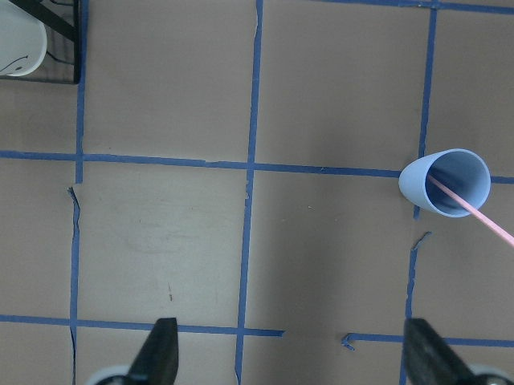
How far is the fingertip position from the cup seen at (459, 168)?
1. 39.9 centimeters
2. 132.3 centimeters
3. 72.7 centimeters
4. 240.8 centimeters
1
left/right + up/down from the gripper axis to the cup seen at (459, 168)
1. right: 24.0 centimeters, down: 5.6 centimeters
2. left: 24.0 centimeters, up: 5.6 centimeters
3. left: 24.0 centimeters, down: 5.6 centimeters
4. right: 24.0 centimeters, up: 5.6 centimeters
4
